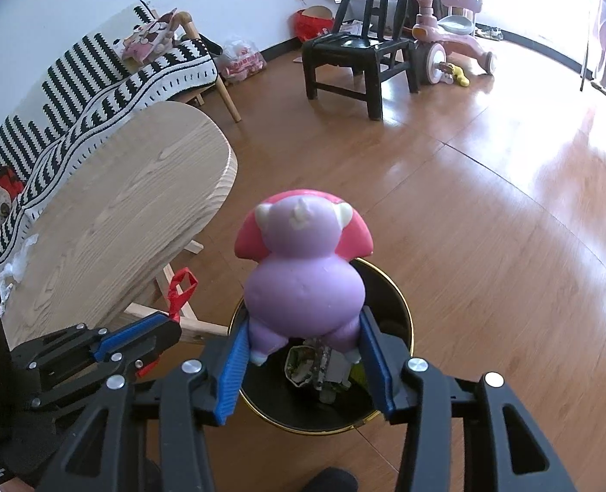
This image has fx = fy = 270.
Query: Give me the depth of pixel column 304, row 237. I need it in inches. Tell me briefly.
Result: Pixel column 304, row 237 lies at roughly 4.2 inches from the camera.
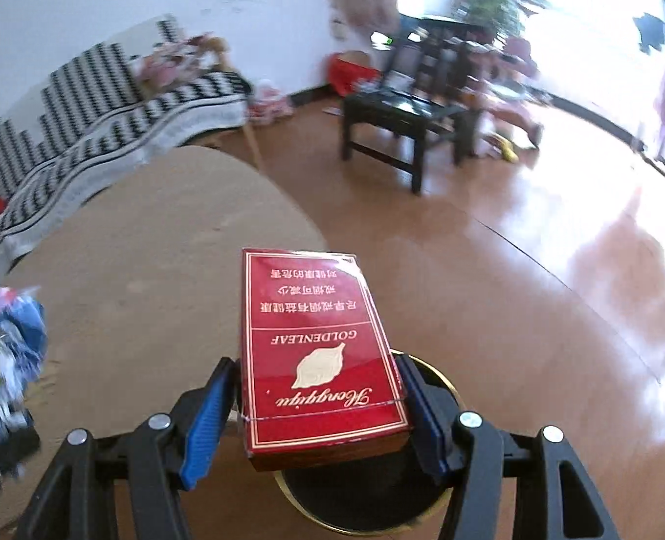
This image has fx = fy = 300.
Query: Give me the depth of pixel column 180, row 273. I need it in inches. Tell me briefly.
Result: Pixel column 180, row 273 lies at roughly 10.6 inches from the camera.
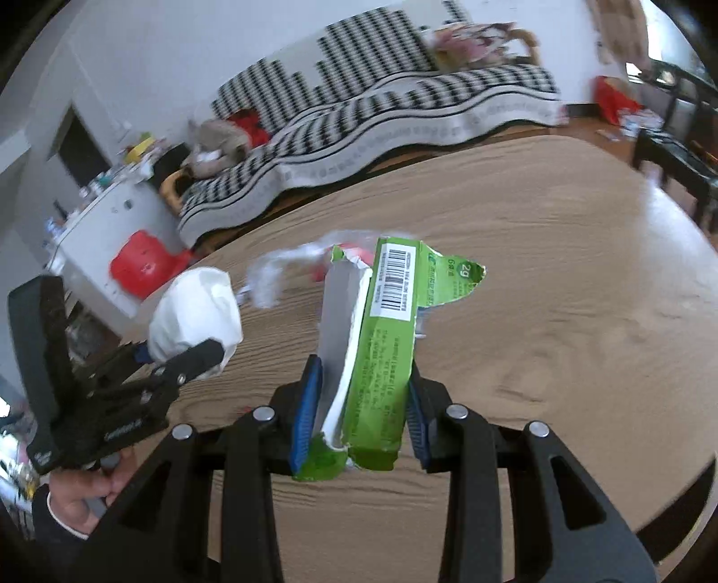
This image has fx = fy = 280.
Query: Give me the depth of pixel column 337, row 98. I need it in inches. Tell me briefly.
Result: Pixel column 337, row 98 lies at roughly 42.8 inches from the camera.
